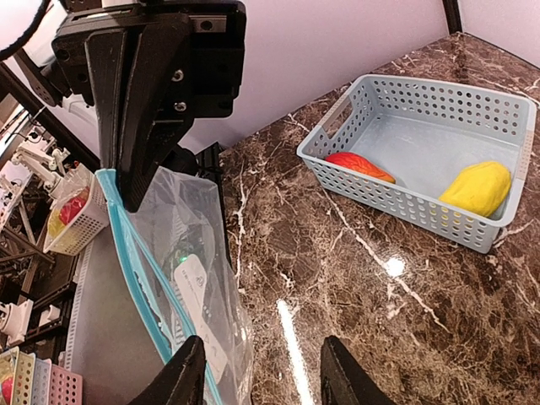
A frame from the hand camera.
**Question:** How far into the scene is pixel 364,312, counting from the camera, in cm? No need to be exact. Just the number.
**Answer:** 31

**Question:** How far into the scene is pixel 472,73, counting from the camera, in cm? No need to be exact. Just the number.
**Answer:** 43

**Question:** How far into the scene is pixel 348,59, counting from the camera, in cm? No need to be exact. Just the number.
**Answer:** 60

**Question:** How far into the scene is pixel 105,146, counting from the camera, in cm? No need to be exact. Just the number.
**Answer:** 10

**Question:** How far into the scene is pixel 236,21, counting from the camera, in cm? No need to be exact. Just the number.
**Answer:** 12

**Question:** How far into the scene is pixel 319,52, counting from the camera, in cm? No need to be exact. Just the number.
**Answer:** 59

